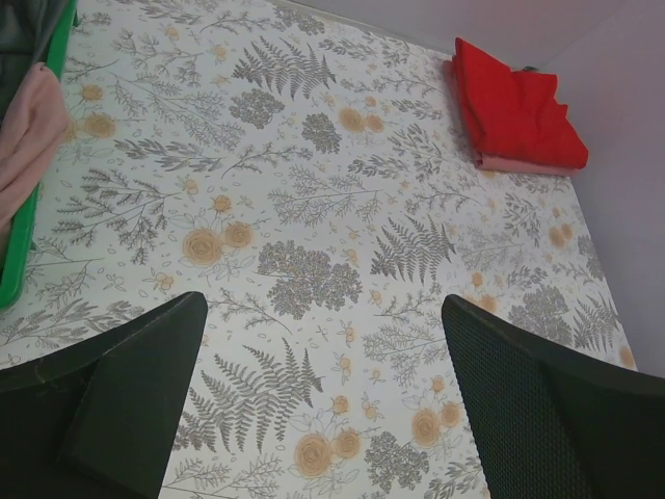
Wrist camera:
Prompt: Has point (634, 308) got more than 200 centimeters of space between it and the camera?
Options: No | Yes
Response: No

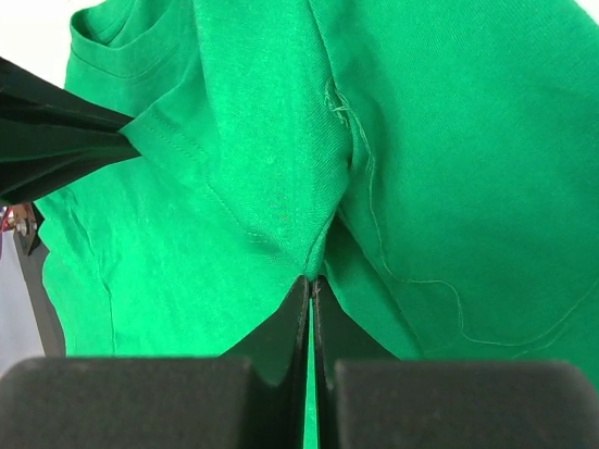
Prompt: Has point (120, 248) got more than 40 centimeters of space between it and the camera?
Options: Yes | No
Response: No

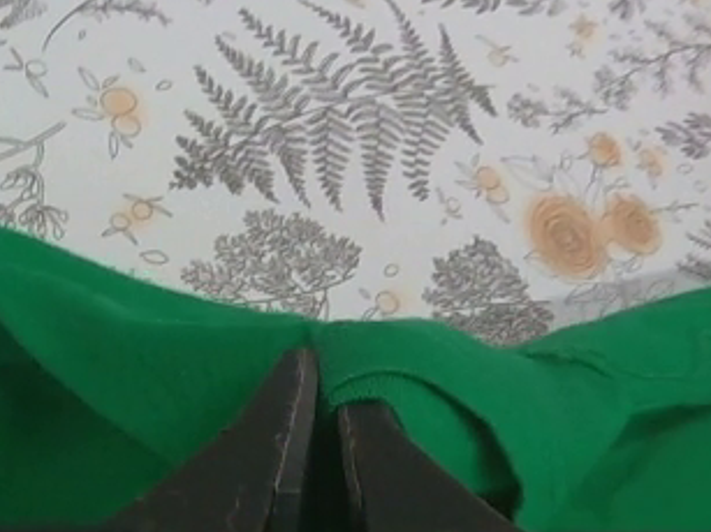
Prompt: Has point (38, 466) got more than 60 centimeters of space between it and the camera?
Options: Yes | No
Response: No

